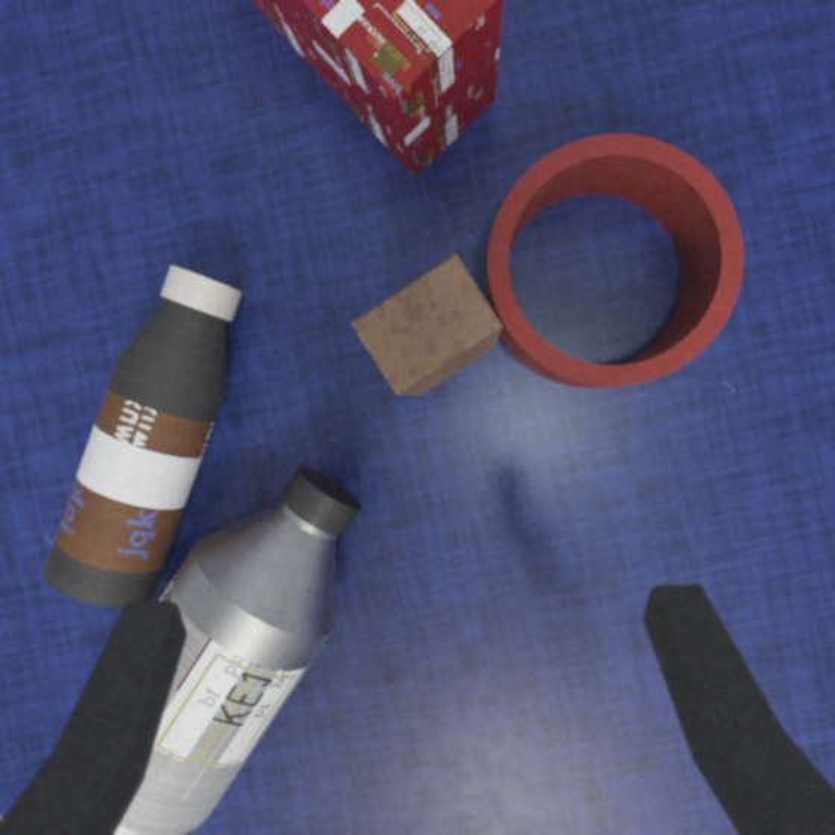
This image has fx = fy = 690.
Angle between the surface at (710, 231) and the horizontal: 89 deg
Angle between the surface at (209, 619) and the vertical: 77 deg
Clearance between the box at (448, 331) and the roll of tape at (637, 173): 0.5 centimeters
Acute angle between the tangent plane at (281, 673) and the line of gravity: 38 deg
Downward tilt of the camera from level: 85 deg
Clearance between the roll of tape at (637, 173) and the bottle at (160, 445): 10.2 centimeters
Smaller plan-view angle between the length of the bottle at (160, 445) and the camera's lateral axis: 69 deg
